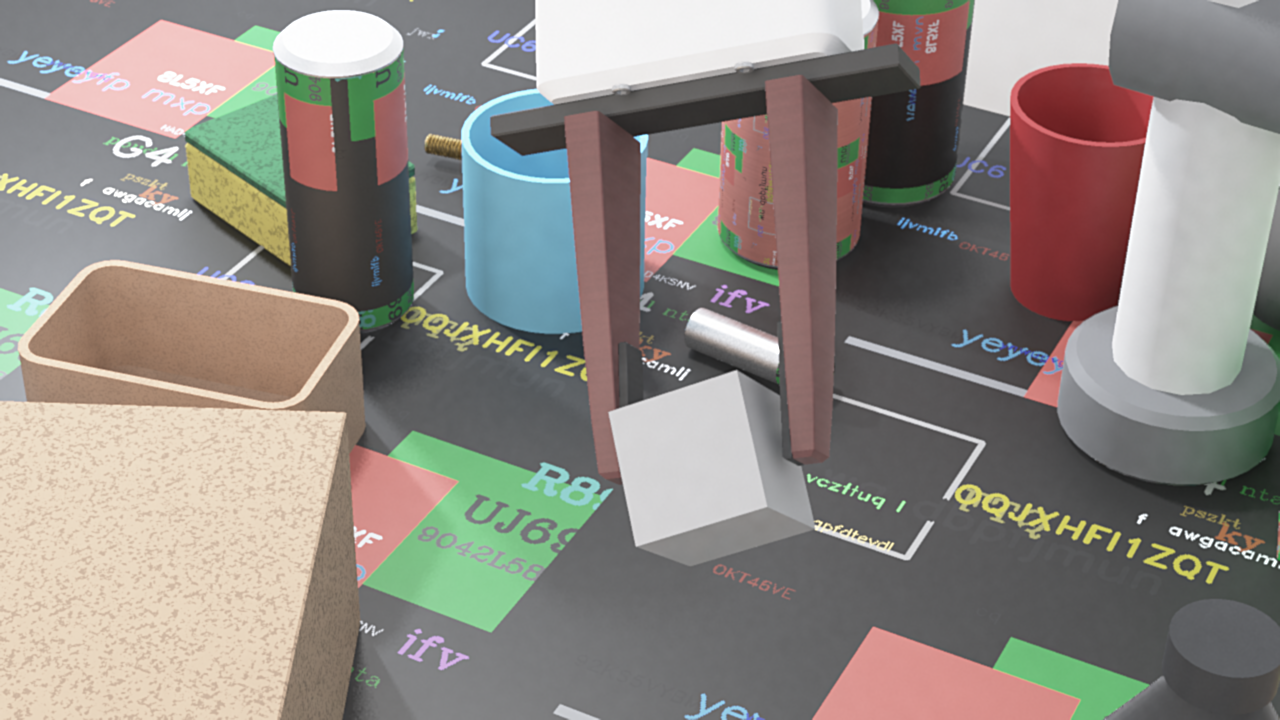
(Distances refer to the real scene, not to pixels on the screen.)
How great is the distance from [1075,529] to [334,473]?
0.307 meters

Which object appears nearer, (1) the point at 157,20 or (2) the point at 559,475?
(2) the point at 559,475

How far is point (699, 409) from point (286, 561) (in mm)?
226

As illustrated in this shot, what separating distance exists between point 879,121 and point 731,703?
34.8 cm

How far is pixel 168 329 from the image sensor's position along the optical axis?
0.982 metres

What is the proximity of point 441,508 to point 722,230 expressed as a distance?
8.85 inches

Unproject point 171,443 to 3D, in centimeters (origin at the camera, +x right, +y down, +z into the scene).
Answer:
(-16.0, 2.8, 80.1)

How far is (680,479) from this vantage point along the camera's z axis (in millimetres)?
572

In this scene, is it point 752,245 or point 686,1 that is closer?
point 686,1

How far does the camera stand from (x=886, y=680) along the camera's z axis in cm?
85.6

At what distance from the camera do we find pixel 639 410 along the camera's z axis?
1.903ft

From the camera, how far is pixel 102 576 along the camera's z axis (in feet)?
2.445

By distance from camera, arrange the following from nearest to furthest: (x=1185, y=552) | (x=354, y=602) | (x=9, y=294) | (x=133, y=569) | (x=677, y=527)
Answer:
(x=677, y=527), (x=133, y=569), (x=354, y=602), (x=1185, y=552), (x=9, y=294)

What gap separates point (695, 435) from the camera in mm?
573

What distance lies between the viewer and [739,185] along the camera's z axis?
1.056 m

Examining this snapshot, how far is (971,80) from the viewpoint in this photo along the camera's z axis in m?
1.360

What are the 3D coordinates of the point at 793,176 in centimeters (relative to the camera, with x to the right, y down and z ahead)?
(3.8, -4.6, 58.3)

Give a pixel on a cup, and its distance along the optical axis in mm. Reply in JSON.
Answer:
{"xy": [1073, 187], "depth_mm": 997}
